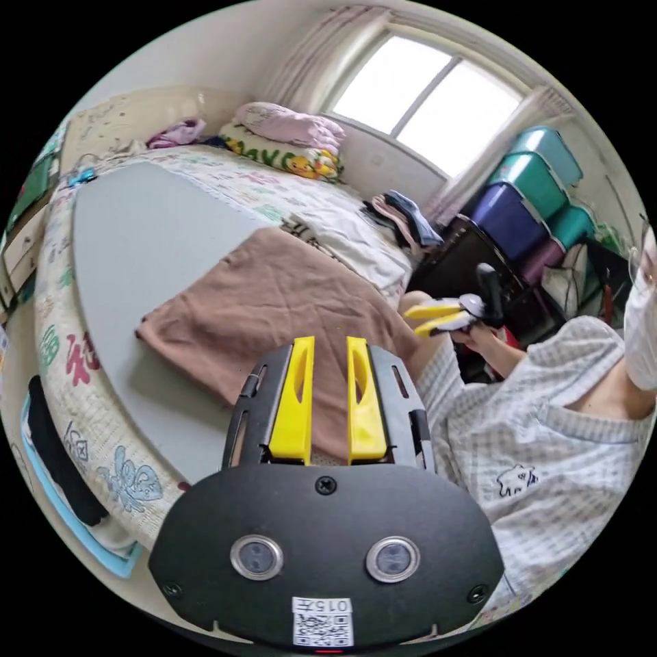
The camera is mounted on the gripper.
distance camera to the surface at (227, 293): 24.9 centimeters
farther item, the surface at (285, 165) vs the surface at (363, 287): The surface at (285, 165)
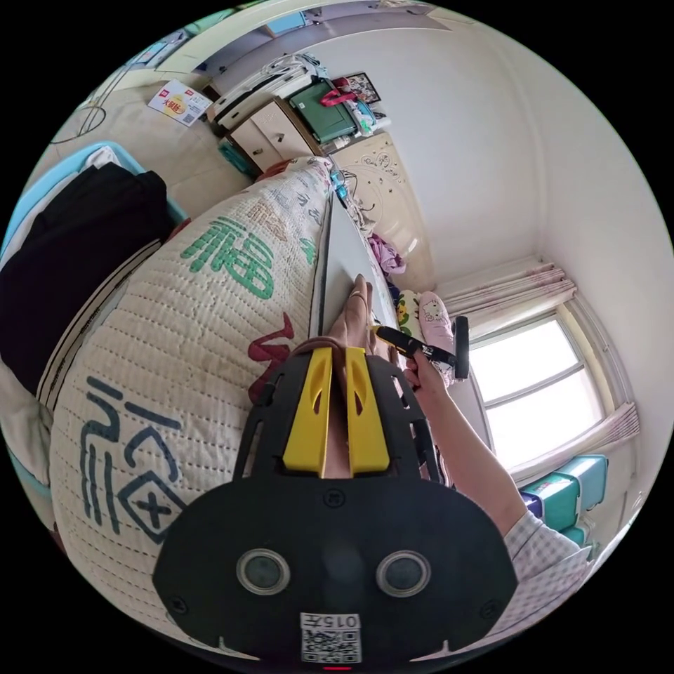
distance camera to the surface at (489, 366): 197.4 centimeters
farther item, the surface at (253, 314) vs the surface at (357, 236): The surface at (357, 236)
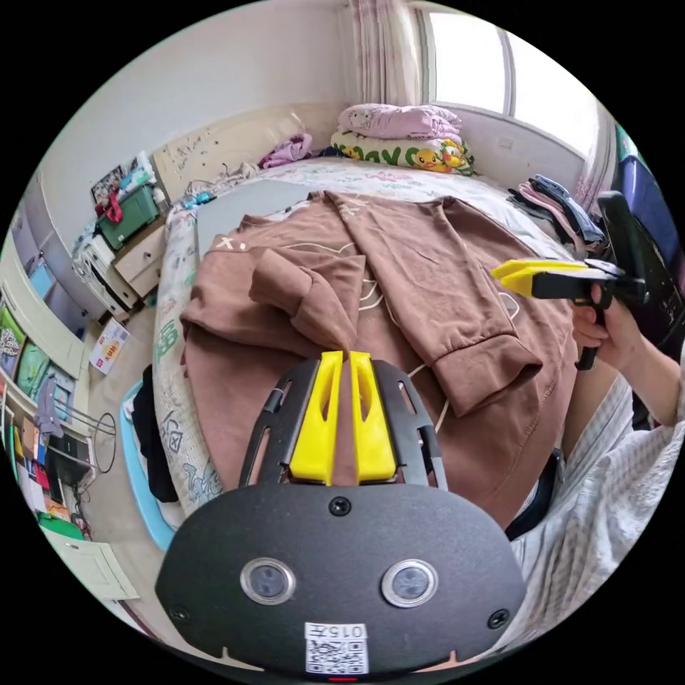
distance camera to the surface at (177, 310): 34.3 centimeters
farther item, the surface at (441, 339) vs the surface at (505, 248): The surface at (505, 248)
